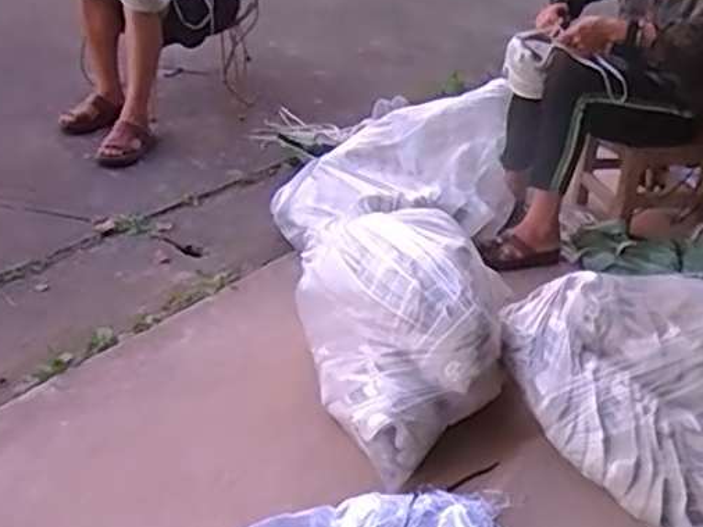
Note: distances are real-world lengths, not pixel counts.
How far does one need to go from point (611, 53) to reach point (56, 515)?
155.7cm

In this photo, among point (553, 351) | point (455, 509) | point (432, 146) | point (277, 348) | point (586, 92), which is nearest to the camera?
point (455, 509)

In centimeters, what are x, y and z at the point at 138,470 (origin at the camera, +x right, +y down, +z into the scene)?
(-33.7, 32.8, 129.5)

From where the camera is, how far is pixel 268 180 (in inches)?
97.54

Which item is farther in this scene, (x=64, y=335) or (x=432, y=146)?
(x=432, y=146)

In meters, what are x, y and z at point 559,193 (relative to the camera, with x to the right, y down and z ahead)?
(0.509, -0.171, 1.923)

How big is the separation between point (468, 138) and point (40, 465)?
1302 mm

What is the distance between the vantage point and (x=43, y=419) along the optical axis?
140.4cm

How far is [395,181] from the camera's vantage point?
2050mm

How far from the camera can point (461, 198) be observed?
190.4cm

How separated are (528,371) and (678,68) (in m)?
1.00

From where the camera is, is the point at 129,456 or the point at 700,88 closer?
the point at 129,456

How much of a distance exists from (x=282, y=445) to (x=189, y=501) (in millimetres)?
217

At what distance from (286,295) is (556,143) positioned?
74.4 centimetres

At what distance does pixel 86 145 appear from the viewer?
8.386 feet

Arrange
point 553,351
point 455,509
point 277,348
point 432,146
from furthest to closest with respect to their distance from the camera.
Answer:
point 432,146, point 277,348, point 553,351, point 455,509

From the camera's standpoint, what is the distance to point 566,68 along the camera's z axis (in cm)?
183.9

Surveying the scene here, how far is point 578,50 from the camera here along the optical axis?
6.118ft

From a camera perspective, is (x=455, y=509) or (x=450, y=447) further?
(x=450, y=447)

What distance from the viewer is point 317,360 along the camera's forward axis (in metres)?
1.49

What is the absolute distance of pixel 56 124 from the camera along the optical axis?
8.586 ft

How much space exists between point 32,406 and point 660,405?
41.74 inches

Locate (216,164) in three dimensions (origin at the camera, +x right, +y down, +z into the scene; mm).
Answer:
(-407, -300, 2420)
